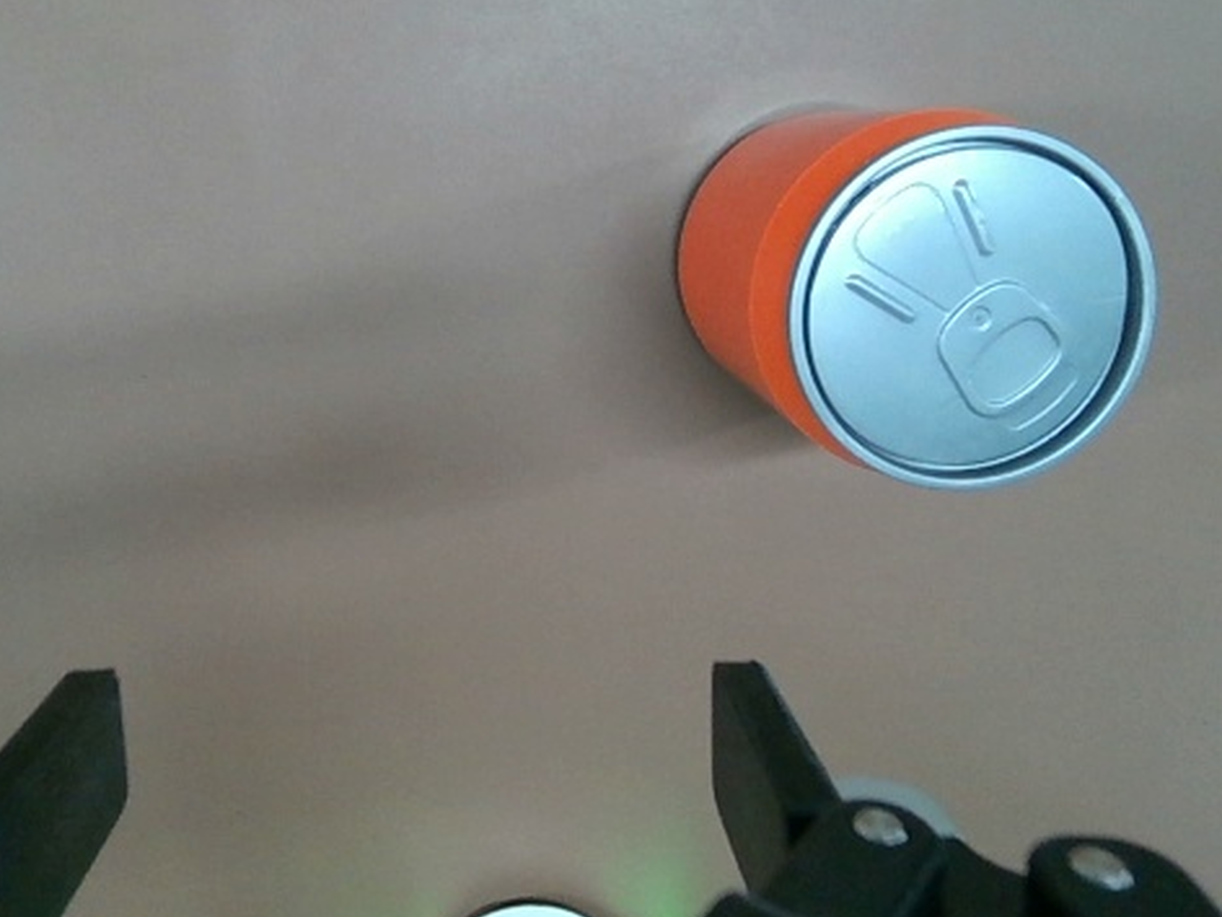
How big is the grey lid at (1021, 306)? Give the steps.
Real size ≈ 16.8 cm
Opposite edges: (790, 306), (1153, 306)
Size in the image = 1153 - 790 = 363 px
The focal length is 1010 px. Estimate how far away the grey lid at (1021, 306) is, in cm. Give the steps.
Depth = focal length · real size / size in the image = 1010 · 16.8 / 363 = 46.7 cm
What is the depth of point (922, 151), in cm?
43.0
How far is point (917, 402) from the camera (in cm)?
45.3
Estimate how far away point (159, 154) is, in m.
0.617
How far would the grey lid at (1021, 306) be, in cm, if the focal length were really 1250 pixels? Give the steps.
Depth = focal length · real size / size in the image = 1250 · 16.8 / 363 = 57.9 cm
